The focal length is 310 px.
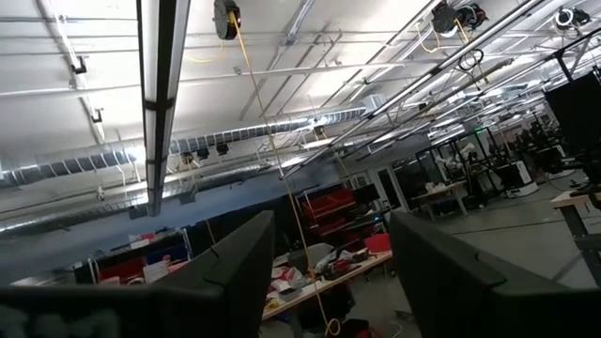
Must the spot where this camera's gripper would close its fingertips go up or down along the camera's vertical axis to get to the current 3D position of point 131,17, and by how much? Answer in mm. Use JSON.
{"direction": "up", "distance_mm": 1160}

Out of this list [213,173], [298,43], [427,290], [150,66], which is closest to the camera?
[427,290]

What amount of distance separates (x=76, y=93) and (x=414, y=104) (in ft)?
16.544

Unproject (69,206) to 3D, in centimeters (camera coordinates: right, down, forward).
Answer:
(-317.8, 48.5, 409.6)

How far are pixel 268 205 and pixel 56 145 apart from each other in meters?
2.939

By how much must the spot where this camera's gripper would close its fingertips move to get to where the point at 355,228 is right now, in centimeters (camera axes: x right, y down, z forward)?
(81.2, 86.9, 452.6)

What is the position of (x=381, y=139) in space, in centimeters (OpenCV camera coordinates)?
(154.3, -60.0, 584.2)

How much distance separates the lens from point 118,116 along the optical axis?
3.316 meters

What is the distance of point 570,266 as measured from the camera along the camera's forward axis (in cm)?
274.3

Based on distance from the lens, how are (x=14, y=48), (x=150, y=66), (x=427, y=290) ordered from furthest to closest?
(x=14, y=48)
(x=150, y=66)
(x=427, y=290)

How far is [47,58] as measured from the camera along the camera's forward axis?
2327 mm

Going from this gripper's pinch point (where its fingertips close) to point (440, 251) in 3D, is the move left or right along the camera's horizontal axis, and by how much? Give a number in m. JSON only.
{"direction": "right", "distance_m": 0.023}

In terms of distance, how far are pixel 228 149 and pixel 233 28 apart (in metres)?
2.863

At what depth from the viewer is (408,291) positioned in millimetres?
90

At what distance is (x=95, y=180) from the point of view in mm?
4081

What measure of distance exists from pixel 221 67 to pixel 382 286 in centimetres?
326.8

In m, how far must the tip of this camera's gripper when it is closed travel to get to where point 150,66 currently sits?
1.773

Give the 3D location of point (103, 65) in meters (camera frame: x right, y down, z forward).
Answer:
(-1.699, -0.904, 2.576)

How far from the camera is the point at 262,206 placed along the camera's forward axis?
16.796 ft

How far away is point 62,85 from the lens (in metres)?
2.629

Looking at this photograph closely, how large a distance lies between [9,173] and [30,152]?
1.226ft

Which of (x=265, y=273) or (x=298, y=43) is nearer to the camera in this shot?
(x=265, y=273)

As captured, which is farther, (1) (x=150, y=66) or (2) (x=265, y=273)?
(1) (x=150, y=66)

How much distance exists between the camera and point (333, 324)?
2.093 meters

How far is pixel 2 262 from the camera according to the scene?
13.071ft

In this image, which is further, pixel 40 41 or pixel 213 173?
pixel 213 173

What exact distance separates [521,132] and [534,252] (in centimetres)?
312.2
